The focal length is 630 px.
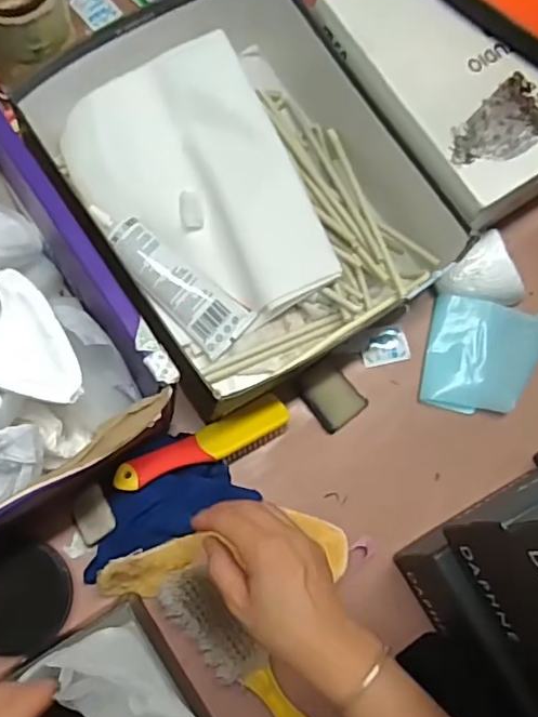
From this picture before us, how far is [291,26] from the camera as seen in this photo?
635mm

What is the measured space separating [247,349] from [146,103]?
228 millimetres

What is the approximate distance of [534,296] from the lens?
2.102 feet

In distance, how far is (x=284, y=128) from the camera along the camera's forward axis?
0.633m

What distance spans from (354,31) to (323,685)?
48.8 centimetres

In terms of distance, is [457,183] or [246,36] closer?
[457,183]

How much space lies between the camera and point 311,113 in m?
0.660

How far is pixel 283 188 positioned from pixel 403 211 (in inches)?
5.12

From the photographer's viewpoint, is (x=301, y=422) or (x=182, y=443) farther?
(x=301, y=422)

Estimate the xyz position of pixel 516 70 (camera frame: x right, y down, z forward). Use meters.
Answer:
(0.196, -0.226, 0.566)

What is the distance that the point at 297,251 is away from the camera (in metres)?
0.569

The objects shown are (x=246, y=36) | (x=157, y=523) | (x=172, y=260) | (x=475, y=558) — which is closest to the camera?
(x=475, y=558)

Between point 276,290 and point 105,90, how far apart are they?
0.223 meters

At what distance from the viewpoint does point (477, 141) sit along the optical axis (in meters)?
0.541

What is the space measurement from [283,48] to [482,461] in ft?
1.412

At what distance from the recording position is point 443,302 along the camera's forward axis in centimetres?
61.3

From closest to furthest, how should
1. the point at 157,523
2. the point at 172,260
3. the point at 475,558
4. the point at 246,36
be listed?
the point at 475,558 < the point at 157,523 < the point at 172,260 < the point at 246,36

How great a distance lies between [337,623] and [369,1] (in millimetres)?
482

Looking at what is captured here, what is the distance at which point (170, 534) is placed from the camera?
1.616 feet

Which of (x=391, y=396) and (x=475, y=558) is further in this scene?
(x=391, y=396)

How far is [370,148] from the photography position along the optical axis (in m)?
0.642

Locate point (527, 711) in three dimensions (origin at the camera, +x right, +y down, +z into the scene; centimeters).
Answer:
(18.5, 25.3, 44.0)

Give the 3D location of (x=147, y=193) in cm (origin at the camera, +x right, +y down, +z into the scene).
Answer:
(-10.8, -14.2, 56.8)
